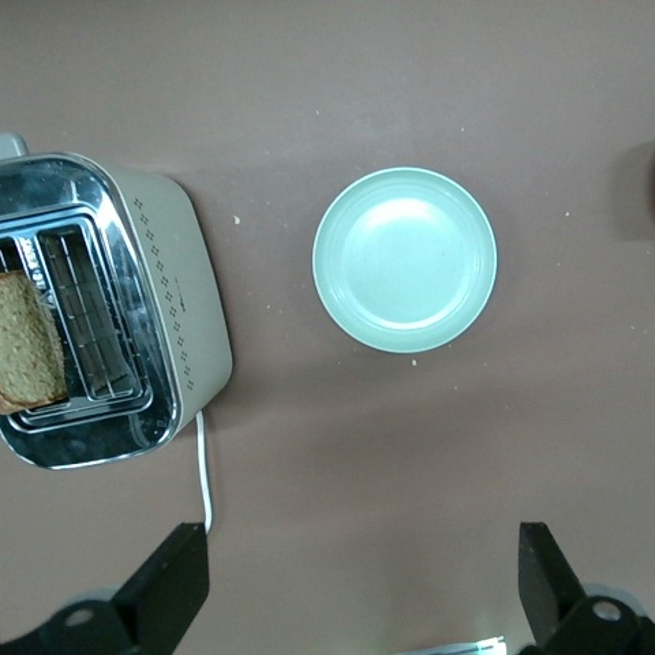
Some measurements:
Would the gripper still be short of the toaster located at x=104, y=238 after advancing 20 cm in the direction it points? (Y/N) Y
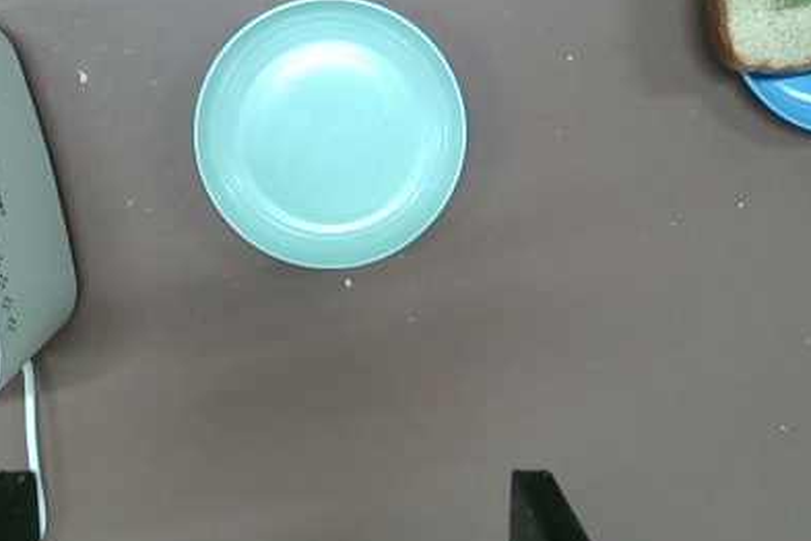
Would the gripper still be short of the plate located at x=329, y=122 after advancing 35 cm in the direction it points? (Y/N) Y
